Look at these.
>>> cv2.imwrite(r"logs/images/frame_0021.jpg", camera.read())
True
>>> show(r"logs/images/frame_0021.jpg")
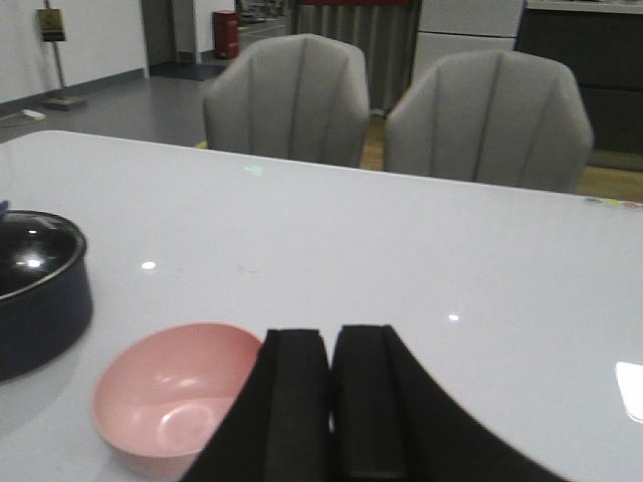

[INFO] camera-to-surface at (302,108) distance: 142.6 cm.
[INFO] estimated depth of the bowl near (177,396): 41.2 cm.
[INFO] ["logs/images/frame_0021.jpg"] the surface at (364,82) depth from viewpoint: 131.9 cm.
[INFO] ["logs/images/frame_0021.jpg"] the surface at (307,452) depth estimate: 7.6 cm.
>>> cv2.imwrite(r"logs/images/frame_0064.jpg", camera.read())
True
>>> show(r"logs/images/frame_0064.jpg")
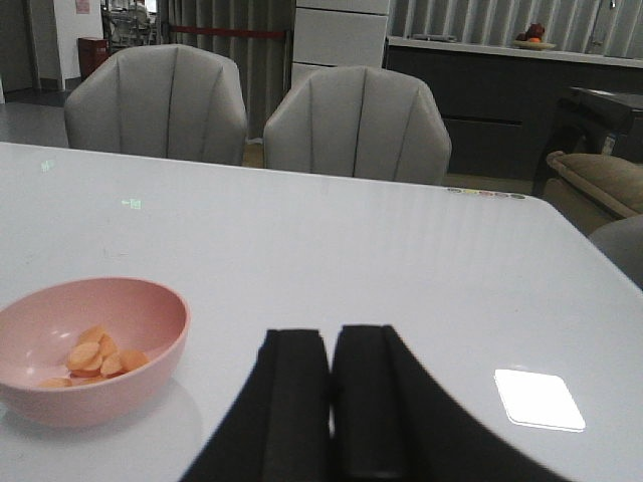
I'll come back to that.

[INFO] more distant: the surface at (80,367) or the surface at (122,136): The surface at (122,136).
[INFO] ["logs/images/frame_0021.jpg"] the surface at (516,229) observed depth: 73.1 cm.
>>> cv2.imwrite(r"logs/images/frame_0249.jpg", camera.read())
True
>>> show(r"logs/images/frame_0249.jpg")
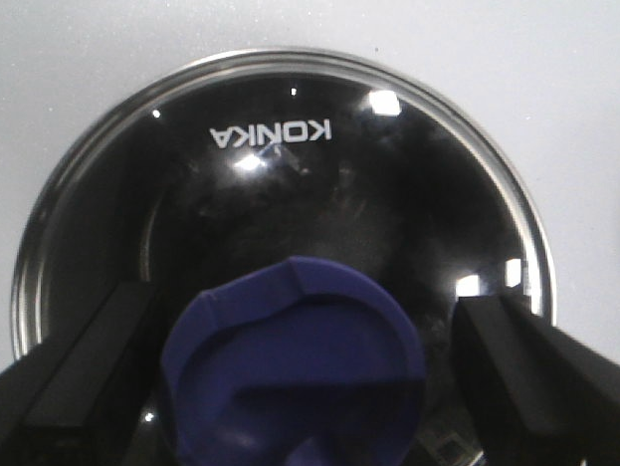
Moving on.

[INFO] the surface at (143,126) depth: 15.5 cm.
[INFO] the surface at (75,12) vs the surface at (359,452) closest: The surface at (359,452).
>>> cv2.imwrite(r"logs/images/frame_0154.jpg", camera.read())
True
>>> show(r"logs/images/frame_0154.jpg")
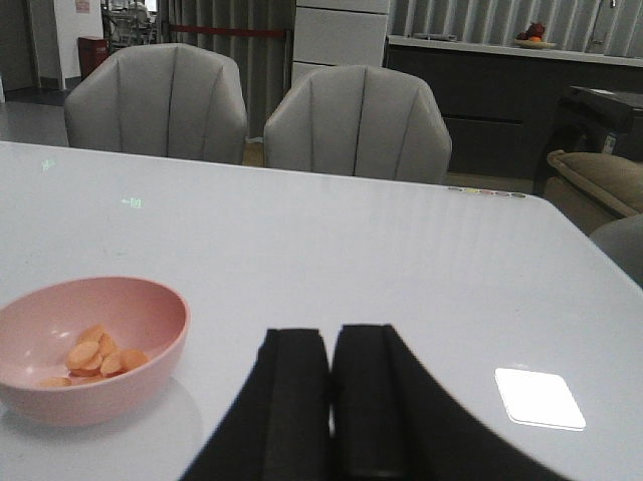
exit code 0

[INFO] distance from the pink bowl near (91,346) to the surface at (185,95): 111.2 cm.
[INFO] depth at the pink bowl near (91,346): 37.5 cm.
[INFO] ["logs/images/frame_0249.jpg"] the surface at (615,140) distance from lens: 24.2 cm.
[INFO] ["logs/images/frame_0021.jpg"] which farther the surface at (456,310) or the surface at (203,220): The surface at (203,220).
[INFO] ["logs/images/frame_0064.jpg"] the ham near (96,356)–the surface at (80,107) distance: 109.9 cm.
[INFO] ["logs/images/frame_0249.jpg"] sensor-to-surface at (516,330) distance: 9.9 cm.
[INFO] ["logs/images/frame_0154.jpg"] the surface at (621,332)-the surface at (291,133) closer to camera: The surface at (621,332).
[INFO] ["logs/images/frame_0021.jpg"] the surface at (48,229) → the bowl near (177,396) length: 23.3 cm.
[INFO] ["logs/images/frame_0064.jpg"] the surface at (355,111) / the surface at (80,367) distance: 108.7 cm.
